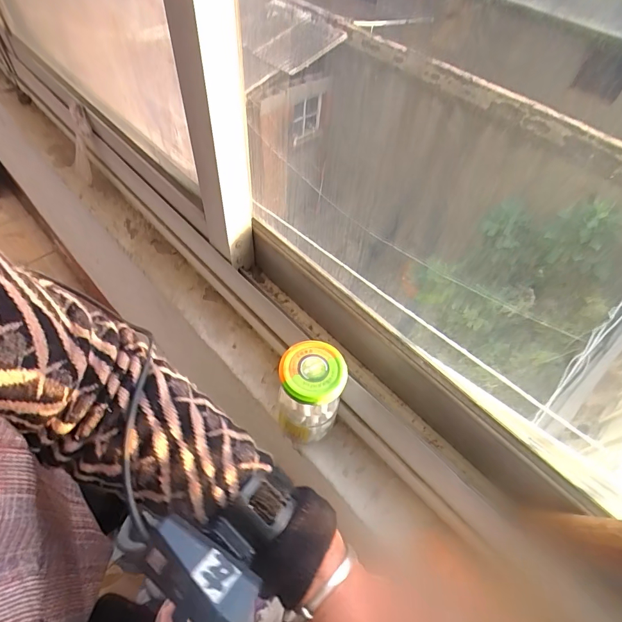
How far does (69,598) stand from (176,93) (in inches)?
19.23

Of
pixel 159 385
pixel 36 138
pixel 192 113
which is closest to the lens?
pixel 159 385

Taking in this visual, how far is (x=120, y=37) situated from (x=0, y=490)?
0.521 m

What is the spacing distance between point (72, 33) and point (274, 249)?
1.535 feet

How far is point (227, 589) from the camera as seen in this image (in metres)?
0.217

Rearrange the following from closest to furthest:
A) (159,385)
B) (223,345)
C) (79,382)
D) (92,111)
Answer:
1. (79,382)
2. (159,385)
3. (223,345)
4. (92,111)

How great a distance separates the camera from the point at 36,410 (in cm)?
22.8

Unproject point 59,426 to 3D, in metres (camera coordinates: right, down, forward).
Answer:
(-0.156, 0.072, 0.245)

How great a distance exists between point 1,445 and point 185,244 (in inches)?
14.46

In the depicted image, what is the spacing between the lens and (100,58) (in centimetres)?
56.0

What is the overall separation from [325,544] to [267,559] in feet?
0.123

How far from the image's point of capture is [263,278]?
501 millimetres

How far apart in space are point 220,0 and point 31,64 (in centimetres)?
61.5

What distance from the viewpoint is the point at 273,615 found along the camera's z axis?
0.356 metres

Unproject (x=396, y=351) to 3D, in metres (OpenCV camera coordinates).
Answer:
(0.082, 0.039, 0.376)

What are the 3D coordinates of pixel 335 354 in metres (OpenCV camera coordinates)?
(0.021, 0.039, 0.352)

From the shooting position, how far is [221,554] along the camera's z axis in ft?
0.756

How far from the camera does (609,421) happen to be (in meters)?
1.808

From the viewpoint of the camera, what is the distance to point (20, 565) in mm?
226

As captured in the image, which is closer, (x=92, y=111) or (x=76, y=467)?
(x=76, y=467)

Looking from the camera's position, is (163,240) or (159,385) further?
(163,240)

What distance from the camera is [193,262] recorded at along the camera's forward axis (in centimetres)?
55.7

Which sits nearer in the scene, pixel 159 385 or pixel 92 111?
pixel 159 385
